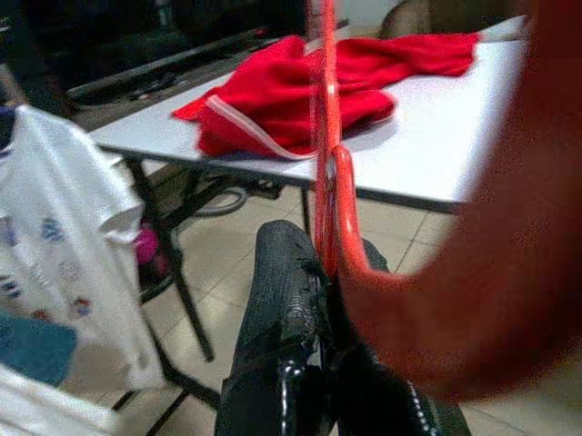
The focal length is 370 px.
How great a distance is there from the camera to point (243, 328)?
2.57 inches

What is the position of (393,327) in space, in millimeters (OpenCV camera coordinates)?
(18, 21, 66)

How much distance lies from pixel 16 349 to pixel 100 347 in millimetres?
288

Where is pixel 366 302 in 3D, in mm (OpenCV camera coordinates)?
(14, 17, 71)

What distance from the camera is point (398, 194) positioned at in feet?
1.180

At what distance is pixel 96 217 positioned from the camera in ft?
2.022

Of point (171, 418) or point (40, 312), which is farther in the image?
point (171, 418)

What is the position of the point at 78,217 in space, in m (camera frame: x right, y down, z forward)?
(-0.353, 0.008, 0.610)

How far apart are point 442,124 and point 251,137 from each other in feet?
0.817

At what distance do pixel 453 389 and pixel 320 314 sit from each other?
24 millimetres

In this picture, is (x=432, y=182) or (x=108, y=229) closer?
(x=432, y=182)

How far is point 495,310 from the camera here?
2.12 inches

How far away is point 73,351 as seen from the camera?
23.12 inches

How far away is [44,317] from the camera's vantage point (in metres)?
0.700

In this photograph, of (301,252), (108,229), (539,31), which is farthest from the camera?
(108,229)

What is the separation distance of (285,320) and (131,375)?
3.036ft

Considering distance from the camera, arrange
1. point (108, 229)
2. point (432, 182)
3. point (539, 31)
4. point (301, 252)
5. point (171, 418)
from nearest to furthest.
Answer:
1. point (539, 31)
2. point (301, 252)
3. point (432, 182)
4. point (108, 229)
5. point (171, 418)

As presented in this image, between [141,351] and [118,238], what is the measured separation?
282 millimetres

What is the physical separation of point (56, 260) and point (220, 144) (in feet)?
1.342

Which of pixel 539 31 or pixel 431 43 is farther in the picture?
pixel 431 43

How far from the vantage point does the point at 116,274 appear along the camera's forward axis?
0.686 metres

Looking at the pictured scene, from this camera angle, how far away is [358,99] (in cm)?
49.8

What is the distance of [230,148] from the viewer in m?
0.481
